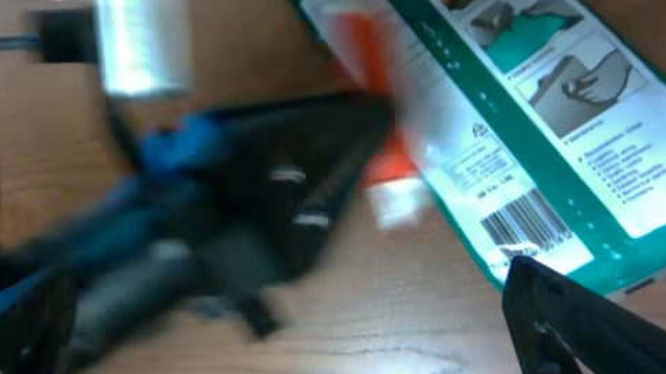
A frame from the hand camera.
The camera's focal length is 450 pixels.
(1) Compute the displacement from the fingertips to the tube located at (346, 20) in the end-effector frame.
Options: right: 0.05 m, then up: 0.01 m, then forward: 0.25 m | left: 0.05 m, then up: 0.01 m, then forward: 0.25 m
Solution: right: 0.05 m, then up: 0.01 m, then forward: 0.25 m
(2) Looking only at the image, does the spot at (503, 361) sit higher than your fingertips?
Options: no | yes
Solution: no
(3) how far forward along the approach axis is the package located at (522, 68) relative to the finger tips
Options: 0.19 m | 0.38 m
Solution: 0.19 m
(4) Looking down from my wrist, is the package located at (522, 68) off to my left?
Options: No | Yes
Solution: No
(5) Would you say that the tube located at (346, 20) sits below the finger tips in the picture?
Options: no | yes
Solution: no
